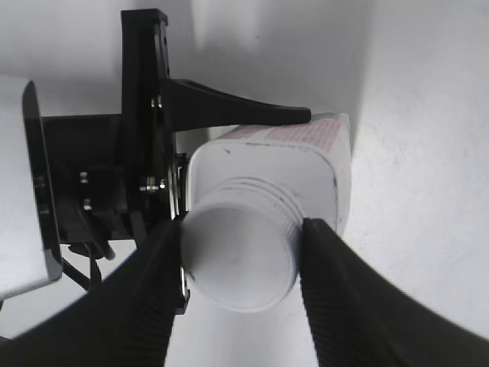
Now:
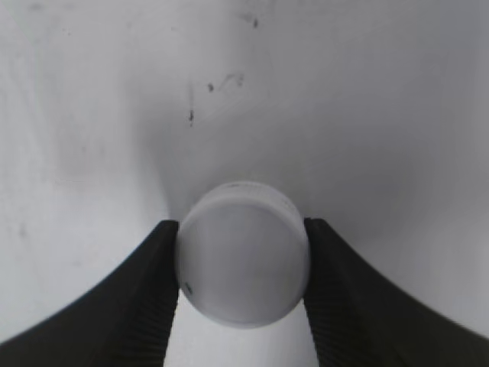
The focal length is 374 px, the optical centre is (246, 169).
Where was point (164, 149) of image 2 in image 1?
out of view
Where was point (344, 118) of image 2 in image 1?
out of view
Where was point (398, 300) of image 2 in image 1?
on the gripper
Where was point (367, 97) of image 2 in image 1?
out of view
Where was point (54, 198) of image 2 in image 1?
out of view
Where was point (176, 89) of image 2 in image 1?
out of view
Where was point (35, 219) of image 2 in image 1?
out of view
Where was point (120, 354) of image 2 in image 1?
on the gripper
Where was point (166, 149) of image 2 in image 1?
out of view
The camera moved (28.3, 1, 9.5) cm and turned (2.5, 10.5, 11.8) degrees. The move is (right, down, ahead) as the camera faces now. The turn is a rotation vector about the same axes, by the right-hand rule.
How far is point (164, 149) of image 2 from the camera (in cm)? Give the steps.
Match in image 1: out of view, so can't triangulate
Depth by eye ≈ 11.8 cm
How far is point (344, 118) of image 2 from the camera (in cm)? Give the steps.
Match in image 1: out of view, so can't triangulate
Depth by eye ≈ 11.0 cm
